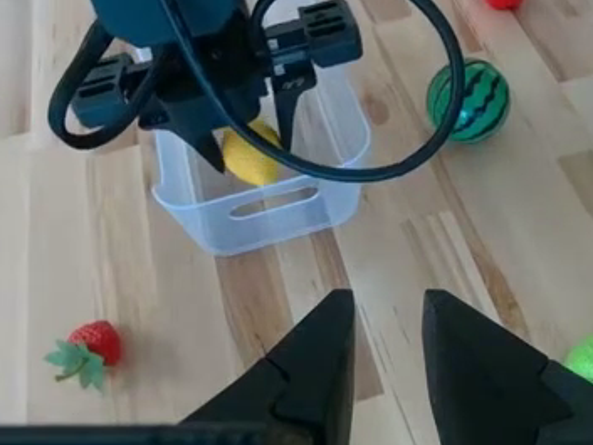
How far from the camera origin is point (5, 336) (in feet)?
1.283

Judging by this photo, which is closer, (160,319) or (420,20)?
(160,319)

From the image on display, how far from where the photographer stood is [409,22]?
49.9 cm

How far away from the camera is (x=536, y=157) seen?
40.7 centimetres

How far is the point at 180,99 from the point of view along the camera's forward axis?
0.280m

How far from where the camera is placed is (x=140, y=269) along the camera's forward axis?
1.325ft

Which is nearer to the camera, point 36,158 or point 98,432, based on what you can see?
point 98,432

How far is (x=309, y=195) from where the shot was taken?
0.380 m

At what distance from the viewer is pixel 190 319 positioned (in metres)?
0.379

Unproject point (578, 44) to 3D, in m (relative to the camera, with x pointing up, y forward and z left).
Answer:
(0.158, 0.459, -0.251)

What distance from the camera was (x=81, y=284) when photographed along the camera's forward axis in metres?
0.404

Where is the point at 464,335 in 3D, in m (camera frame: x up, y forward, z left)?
(-0.018, 0.082, -0.026)

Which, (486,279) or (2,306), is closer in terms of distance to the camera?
(486,279)

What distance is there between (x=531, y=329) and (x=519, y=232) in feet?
0.239

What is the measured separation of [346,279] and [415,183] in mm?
94

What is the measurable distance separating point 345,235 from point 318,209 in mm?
33

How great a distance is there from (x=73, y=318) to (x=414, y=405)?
23.9 cm
